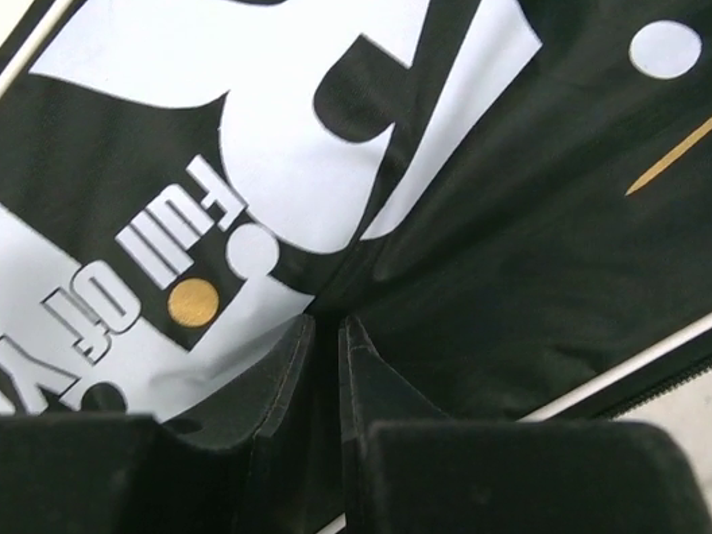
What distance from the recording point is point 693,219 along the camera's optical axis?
16.1 cm

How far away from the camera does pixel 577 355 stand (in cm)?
16.2

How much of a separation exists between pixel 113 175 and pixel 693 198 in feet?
0.56

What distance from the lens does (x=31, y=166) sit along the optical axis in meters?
0.14

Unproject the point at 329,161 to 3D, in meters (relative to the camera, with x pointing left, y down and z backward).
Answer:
(0.007, -0.030, -0.148)

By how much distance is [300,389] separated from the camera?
111 mm

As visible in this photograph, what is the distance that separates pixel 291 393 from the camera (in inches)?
3.75

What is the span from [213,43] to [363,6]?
43 mm

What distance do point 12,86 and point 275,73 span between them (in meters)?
0.07

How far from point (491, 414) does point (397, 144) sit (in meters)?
0.09

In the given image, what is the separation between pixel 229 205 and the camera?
0.15 meters

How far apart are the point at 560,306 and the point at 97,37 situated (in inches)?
6.02

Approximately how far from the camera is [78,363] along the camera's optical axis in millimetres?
146

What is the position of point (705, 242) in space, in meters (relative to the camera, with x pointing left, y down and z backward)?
(-0.107, -0.008, -0.161)

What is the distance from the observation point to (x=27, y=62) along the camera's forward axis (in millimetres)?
141

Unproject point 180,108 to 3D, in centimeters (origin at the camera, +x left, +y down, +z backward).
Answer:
(4.9, -4.4, -14.6)

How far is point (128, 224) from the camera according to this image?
145 millimetres

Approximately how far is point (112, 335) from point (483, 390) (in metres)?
0.11
